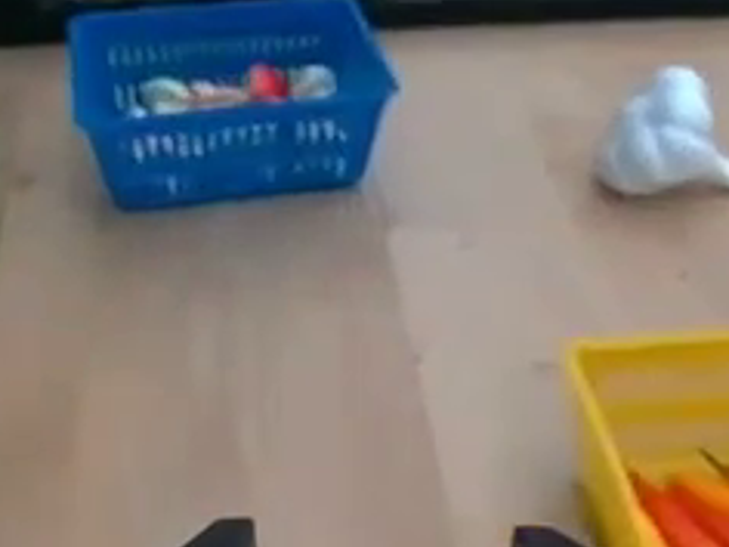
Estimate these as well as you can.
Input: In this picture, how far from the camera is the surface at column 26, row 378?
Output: About 406 mm from the camera.
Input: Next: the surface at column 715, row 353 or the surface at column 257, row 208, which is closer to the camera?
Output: It looks like the surface at column 715, row 353 is nearer.
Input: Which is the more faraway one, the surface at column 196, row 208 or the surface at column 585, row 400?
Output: I think the surface at column 196, row 208.
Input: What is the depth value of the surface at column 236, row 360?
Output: It's about 419 mm away.
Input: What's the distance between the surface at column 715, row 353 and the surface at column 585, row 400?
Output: approx 60 mm
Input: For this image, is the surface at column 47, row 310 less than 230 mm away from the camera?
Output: No.
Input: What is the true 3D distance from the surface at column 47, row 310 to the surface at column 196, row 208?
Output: Around 98 mm, point to point.
